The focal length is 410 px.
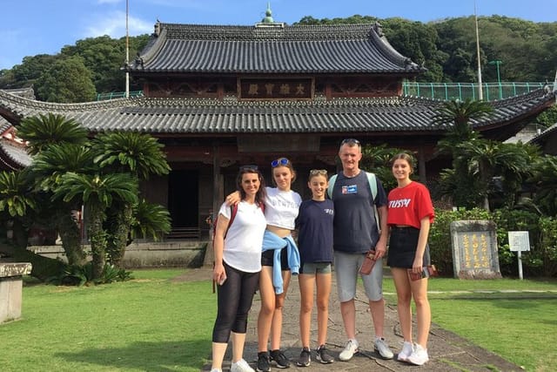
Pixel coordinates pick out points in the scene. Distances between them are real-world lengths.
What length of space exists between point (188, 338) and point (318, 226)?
202 cm

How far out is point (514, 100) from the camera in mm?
13383

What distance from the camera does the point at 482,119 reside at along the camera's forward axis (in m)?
12.8

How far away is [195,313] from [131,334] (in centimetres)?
125

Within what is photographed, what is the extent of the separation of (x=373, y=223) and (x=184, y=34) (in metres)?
18.3

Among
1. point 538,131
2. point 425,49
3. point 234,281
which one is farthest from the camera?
point 425,49

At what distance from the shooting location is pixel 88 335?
4559 millimetres

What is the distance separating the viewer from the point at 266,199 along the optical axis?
11.4ft

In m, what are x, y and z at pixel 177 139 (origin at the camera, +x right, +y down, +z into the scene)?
(-3.39, -1.54, 13.77)

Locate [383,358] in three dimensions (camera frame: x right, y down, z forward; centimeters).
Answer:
(91, 150, 358)

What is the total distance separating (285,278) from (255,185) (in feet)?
2.76

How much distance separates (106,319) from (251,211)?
337 cm

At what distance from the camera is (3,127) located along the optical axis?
18.5 metres

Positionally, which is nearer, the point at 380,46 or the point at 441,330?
the point at 441,330

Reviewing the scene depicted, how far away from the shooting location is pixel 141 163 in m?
9.02

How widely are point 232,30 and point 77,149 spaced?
12716 millimetres

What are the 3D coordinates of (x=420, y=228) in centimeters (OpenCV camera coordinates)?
(121, 36, 348)

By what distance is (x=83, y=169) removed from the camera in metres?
8.80

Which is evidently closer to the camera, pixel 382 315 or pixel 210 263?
pixel 382 315

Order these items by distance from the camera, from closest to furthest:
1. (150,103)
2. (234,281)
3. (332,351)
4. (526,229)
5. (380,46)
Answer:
1. (234,281)
2. (332,351)
3. (526,229)
4. (150,103)
5. (380,46)

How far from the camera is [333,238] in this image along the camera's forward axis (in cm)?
366

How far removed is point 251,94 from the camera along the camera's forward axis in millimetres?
15438
